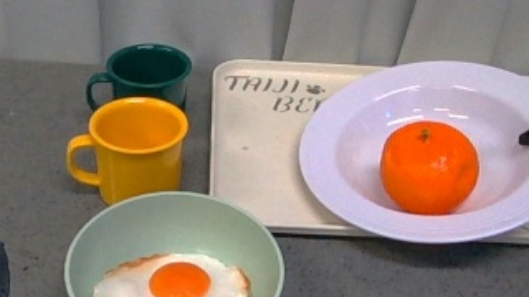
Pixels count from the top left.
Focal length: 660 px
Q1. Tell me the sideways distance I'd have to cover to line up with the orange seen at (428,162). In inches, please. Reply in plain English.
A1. Estimate: 6.1 inches right.

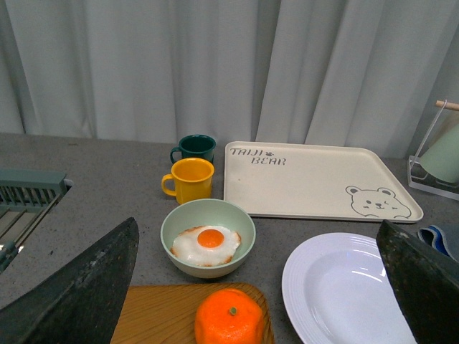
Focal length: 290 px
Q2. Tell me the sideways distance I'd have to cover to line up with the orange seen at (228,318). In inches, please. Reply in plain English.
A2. Estimate: 0.4 inches left.

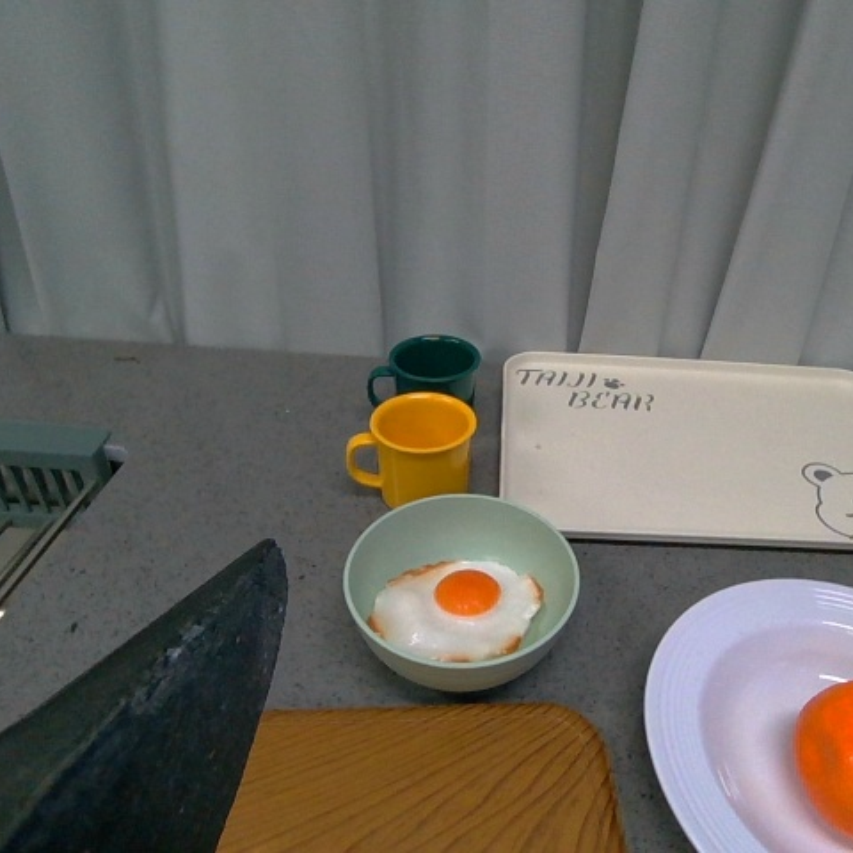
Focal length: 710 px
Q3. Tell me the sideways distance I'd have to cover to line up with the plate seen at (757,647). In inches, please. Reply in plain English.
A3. Estimate: 5.4 inches right.

